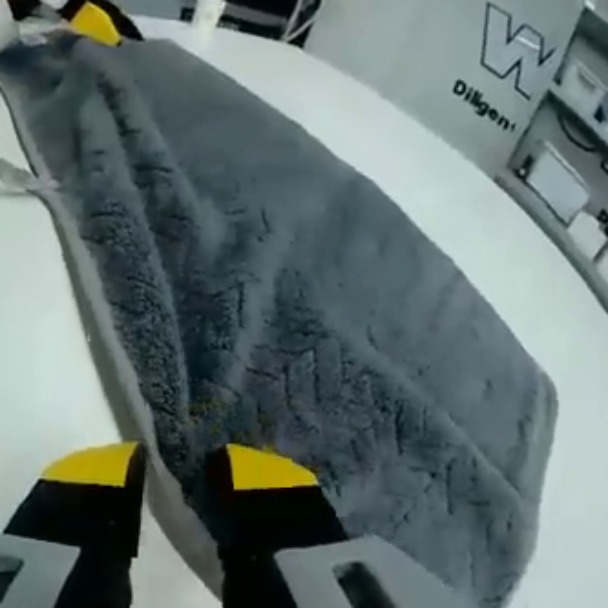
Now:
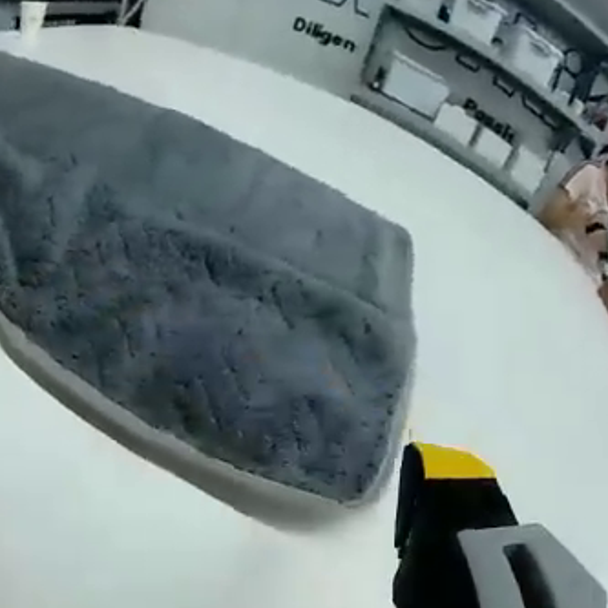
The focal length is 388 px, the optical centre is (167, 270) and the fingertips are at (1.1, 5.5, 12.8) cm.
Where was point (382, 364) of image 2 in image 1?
[506, 562]
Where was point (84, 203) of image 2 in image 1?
[273, 295]
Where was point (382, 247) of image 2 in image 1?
[536, 410]
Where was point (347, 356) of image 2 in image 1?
[484, 550]
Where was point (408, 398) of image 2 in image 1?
[509, 600]
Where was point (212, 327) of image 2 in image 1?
[383, 508]
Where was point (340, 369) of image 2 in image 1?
[474, 564]
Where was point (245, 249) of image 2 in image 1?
[434, 410]
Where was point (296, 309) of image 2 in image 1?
[461, 492]
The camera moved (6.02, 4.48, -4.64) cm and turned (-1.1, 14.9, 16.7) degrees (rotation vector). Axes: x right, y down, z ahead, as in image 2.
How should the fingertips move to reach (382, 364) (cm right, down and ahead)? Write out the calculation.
In image 1: (506, 562)
Lens distortion: too large to triangulate
Depth ≈ 19.0 cm
Right of the camera ≈ 12.1 cm
Down from the camera ≈ 5.3 cm
Offset = (right, down, depth) - fingertips = (12.1, 5.3, 19.0) - (1.1, 5.5, 12.8) = (11.0, -0.2, 6.2) cm
Between the fingers? no
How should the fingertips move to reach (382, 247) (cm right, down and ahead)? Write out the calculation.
In image 1: (536, 410)
Lens distortion: too large to triangulate
Depth ≈ 30.1 cm
Right of the camera ≈ 18.7 cm
Down from the camera ≈ -2.0 cm
Offset = (right, down, depth) - fingertips = (18.7, -2.0, 30.1) - (1.1, 5.5, 12.8) = (17.6, -7.5, 17.3) cm
Between the fingers? no
